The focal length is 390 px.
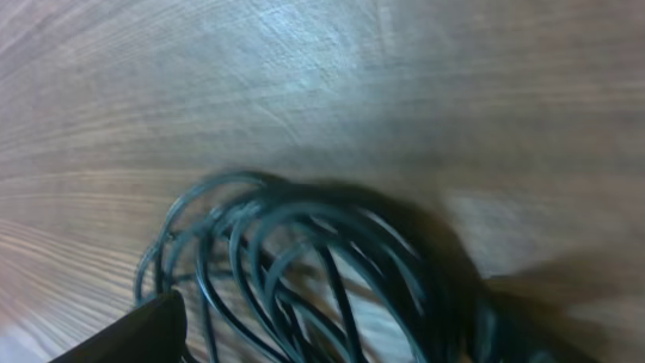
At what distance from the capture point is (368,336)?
0.118 meters

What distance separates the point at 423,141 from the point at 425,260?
3.0 cm

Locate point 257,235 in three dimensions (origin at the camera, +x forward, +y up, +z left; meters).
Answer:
(0.121, -0.017, 0.020)

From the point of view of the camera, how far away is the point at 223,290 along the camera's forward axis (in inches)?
6.13

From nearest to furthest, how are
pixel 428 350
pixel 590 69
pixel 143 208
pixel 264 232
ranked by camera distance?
pixel 590 69 → pixel 428 350 → pixel 264 232 → pixel 143 208

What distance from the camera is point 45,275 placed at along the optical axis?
0.307 meters

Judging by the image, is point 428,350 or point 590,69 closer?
point 590,69

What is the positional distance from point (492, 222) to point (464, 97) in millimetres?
29

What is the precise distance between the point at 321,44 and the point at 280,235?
2.34 inches

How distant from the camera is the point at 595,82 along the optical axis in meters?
0.069

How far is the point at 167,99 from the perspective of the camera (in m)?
0.150

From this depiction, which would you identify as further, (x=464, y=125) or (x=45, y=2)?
(x=45, y=2)

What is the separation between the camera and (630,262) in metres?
0.074

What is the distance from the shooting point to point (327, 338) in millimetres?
125

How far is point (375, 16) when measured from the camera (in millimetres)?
91

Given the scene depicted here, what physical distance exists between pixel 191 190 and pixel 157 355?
8.3 cm

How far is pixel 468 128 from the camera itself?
85 mm

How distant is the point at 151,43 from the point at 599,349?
0.544ft

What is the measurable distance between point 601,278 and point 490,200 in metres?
0.026

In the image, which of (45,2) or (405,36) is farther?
(45,2)

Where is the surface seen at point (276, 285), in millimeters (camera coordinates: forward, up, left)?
(125, -33, 15)

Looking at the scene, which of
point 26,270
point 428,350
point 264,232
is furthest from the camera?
point 26,270

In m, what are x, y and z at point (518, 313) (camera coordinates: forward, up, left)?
(0.079, -0.027, -0.041)
